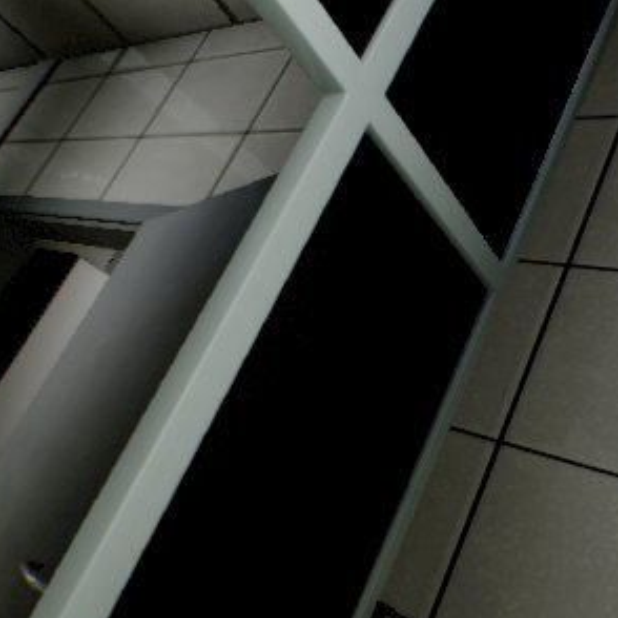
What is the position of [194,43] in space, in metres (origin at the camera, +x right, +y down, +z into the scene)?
(-0.56, -1.39, 3.74)

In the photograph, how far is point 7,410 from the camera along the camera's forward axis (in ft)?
13.6

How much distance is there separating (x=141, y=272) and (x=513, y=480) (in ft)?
4.84

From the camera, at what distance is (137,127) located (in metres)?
3.60

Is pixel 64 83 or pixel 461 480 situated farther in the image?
pixel 64 83

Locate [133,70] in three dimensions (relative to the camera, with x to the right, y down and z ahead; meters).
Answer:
(-0.94, -1.33, 4.04)

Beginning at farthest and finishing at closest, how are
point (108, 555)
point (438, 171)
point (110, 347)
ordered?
point (110, 347) > point (438, 171) > point (108, 555)

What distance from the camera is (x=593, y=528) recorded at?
1.27 m

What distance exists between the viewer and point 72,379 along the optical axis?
7.65ft

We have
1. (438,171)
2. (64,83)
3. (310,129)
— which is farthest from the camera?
(64,83)

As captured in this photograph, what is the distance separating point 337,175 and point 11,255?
325 cm

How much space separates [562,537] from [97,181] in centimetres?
292

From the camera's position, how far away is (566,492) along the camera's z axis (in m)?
1.34

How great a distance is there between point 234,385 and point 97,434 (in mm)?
791

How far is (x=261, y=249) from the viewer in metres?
1.15

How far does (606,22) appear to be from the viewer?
1929 mm

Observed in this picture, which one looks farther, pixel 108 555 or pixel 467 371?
pixel 467 371

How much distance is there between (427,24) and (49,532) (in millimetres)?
1449

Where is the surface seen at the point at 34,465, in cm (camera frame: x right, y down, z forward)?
(-79, 47, 212)

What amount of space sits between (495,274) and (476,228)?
0.15 m

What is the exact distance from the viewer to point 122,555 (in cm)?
104

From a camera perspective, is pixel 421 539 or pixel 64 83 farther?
pixel 64 83

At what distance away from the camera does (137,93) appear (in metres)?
3.83
